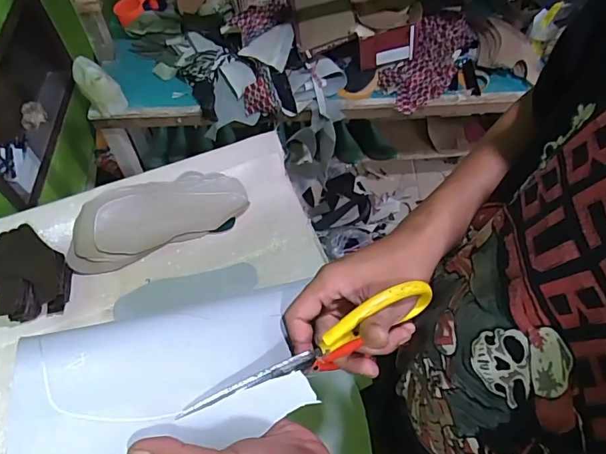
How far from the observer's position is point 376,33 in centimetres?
106.3

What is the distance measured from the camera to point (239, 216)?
2.738 ft

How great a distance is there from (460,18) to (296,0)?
401 mm

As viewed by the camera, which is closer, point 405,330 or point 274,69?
point 405,330

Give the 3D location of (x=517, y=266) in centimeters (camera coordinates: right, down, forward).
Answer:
(13.7, 2.6, 30.5)

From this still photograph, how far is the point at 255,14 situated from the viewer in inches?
43.30

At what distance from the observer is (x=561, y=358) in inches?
10.90

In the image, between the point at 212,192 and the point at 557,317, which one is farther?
the point at 212,192

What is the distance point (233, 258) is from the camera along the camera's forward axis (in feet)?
2.63

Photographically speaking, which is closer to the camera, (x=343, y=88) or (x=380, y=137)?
(x=343, y=88)

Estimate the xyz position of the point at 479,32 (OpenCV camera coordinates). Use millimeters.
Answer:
(426, -469, 1142)

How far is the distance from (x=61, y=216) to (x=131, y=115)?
372mm

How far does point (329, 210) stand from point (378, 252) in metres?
1.24

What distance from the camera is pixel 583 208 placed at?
10.20 inches

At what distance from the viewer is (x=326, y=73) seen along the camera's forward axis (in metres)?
1.18

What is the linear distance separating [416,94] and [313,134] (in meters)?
0.27

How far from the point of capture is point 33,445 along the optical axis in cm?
27.5

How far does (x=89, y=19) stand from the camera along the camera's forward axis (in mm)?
1052

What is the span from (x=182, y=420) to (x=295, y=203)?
22.81 inches

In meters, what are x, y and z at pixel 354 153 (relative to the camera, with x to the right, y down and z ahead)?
(0.156, -0.225, 1.438)

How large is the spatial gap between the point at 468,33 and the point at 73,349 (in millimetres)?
1132

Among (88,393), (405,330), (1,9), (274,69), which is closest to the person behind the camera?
(88,393)

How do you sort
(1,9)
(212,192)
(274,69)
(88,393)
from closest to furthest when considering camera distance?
(88,393)
(212,192)
(274,69)
(1,9)
